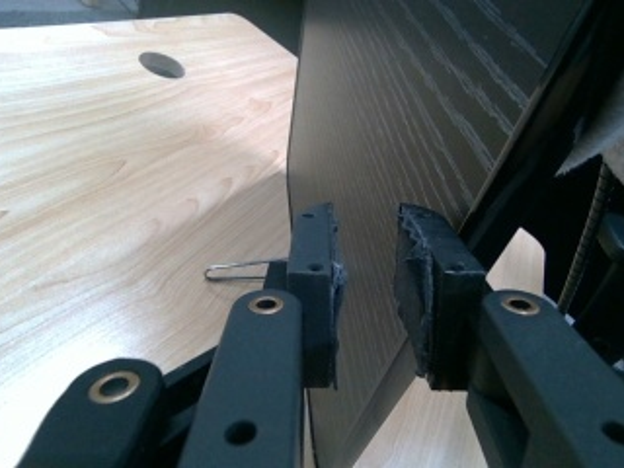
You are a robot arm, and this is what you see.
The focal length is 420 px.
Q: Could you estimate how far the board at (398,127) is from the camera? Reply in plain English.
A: It's about 140mm away.
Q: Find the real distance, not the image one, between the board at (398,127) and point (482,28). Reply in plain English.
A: About 58mm apart.
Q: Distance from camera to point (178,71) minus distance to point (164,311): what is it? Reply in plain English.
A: It's 200mm farther away.
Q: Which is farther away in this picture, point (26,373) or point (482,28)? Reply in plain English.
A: Point (26,373) is deeper.
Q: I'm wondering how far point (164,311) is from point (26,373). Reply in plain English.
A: Estimated: 81mm.
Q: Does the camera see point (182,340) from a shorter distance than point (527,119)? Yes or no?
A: no
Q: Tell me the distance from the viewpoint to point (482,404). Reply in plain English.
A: The camera is 72mm from point (482,404).
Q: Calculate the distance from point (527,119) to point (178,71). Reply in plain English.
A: 479mm
